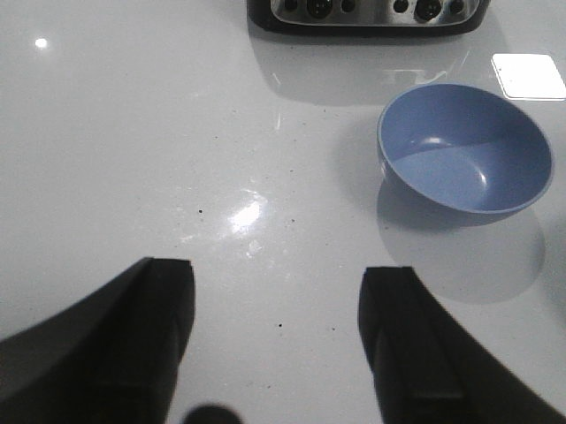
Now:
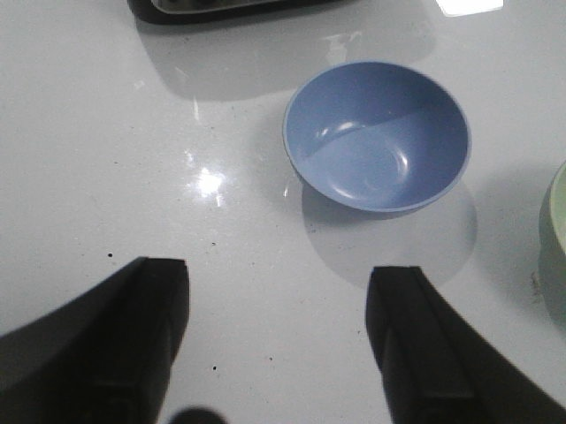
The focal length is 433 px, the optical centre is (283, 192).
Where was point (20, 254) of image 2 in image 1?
[121, 196]
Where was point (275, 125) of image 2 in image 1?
[361, 132]
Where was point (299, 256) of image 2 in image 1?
[369, 248]
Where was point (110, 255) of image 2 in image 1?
[198, 212]
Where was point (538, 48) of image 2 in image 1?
out of view
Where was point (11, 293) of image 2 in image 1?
[107, 227]
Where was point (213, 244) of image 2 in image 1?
[291, 221]
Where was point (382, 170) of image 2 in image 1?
[458, 187]
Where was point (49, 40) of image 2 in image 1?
[173, 29]
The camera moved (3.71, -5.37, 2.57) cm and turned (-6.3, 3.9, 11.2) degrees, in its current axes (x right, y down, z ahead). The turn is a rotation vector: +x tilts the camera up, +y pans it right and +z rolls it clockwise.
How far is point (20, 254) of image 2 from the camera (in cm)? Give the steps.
In image 1: (121, 196)
Lens distortion: small
With the camera's turn undone = (121, 196) rotated by (6.3, -3.9, -11.2) degrees = (86, 183)
Disparity in y = 183 - 254 = -71 px
Pixels from centre = 183 - 192 = -9 px
Depth = (focal length * move down - pixels from centre * move ahead) / disparity = (433 * (-5.37) - (-9) * 2.57) / (-71) = (-2325.21 - (-23.13)) / (-71) = -2302.08 / (-71) = 32.4 cm
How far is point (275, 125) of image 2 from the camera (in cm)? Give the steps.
In image 1: (361, 132)
Lens distortion: small
With the camera's turn undone = (361, 132) rotated by (6.3, -3.9, -11.2) degrees = (315, 72)
Disparity in y = 72 - 125 = -53 px
Pixels from centre = 72 - 192 = -120 px
Depth = (focal length * move down - pixels from centre * move ahead) / disparity = (433 * (-5.37) - (-120) * 2.57) / (-53) = (-2325.21 - (-308.4)) / (-53) = -2016.81 / (-53) = 38.1 cm
